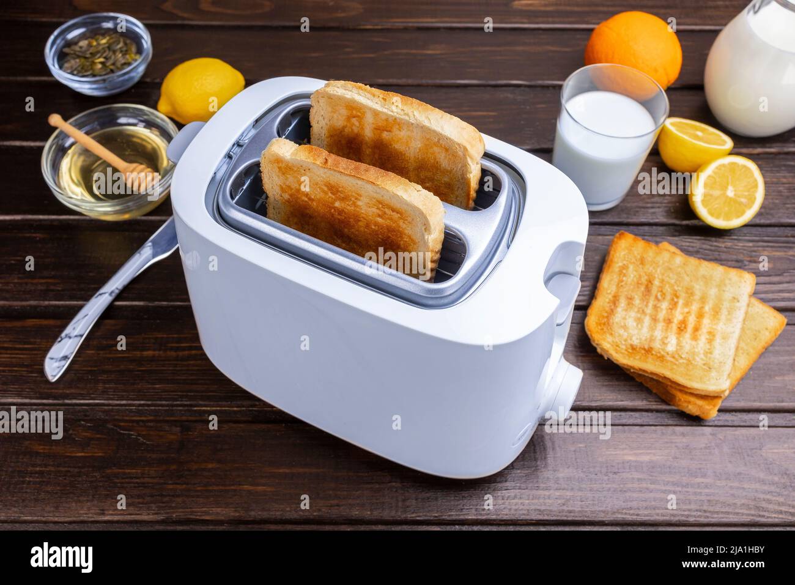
<question>Ignore everything else; how wide is the white toaster?</question>
<answer>244 mm</answer>
<question>Width across the glass bowl of honey @ (102,177), please.</question>
<answer>100 mm</answer>
<question>What's the distance from my viewpoint to the knife with marble handle?</question>
<answer>784 mm</answer>
<question>need width of the glass of milk @ (607,130)</question>
<answer>69 mm</answer>
<question>Can I get the width of the small glass bowl @ (95,126)?</question>
<answer>97 mm</answer>
<question>Length of the glass of milk @ (607,130) (longest side)?</question>
<answer>102 mm</answer>
